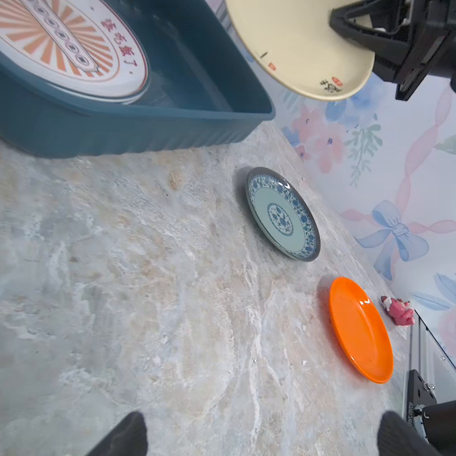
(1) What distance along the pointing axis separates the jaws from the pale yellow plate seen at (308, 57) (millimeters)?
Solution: around 254 mm
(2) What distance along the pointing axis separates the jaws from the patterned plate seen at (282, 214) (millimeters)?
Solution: around 356 mm
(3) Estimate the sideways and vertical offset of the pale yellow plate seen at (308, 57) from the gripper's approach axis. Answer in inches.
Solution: right: 1.5 in, up: 4.8 in
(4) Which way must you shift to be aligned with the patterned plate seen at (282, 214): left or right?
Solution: right
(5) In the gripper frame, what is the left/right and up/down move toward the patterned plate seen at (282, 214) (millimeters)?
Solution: right: 24 mm, down: 55 mm
